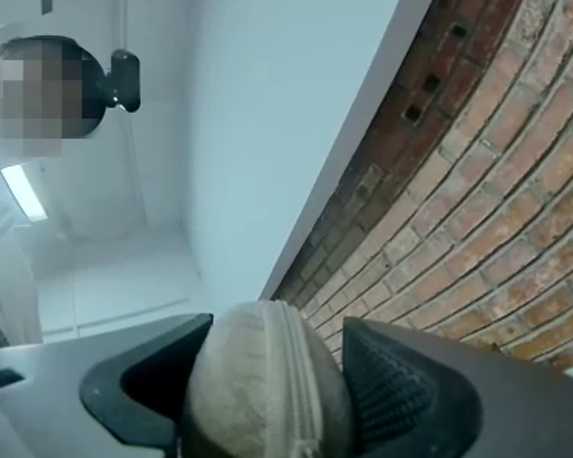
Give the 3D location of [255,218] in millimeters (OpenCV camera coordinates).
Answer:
(-120, -41, 901)

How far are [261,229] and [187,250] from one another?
1.956 metres

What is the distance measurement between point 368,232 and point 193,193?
1.483 m

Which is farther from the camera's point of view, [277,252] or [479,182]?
[277,252]

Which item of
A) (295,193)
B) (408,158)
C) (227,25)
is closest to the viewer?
(408,158)

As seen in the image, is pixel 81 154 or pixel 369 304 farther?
pixel 81 154

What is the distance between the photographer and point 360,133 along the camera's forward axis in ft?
1.628

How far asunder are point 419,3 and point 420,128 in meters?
0.249

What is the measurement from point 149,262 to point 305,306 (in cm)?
203.7

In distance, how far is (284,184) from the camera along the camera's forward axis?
0.674 m

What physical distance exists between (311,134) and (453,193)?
34.2cm

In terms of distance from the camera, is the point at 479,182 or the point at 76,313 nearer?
the point at 479,182

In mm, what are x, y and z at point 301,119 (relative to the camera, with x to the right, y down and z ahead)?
(39, -271, 539)

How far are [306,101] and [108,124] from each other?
1775mm

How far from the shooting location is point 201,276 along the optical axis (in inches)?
89.46

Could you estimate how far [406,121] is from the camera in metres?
0.454

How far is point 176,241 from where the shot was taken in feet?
8.369

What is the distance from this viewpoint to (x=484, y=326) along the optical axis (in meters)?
0.401

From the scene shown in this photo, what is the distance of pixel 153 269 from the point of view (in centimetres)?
232.0

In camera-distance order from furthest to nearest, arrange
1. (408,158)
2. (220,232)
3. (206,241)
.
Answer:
(206,241) > (220,232) > (408,158)

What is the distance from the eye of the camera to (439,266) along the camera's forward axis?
47.8 cm

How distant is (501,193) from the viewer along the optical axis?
1.096 feet

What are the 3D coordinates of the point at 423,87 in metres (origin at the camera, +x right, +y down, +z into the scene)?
(0.290, -0.291, 0.395)
